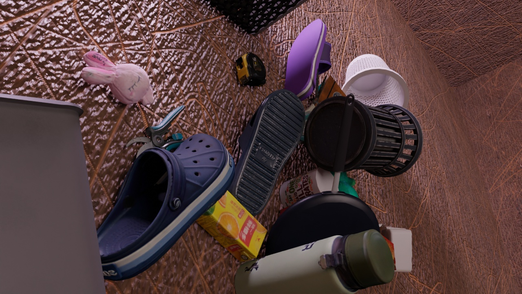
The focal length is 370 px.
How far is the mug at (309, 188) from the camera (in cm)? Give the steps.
Edges: (279, 196), (333, 176)
Actual size ≈ 11.4 cm
Size in pixels = √((333 − 279)² + (196 − 176)²) = 58 px
Distance = focal length × actual size / size in pixels = 370 × 11.4 / 58 = 72.7 cm
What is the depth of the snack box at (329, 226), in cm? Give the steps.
Edges: (277, 226), (394, 251)
Actual size ≈ 23.1 cm
Size in pixels = √((394 − 277)² + (251 − 226)²) = 120 px
Distance = focal length × actual size / size in pixels = 370 × 23.1 / 120 = 71.2 cm
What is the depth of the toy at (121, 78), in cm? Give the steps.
Edges: (82, 69), (153, 93)
Actual size ≈ 10.6 cm
Size in pixels = √((153 − 82)² + (93 − 69)²) = 75 px
Distance = focal length × actual size / size in pixels = 370 × 10.6 / 75 = 52.3 cm
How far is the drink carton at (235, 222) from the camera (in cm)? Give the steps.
Edges: (211, 206), (257, 254)
Actual size ≈ 10.3 cm
Size in pixels = √((257 − 211)² + (254 − 206)²) = 66 px
Distance = focal length × actual size / size in pixels = 370 × 10.3 / 66 = 57.7 cm
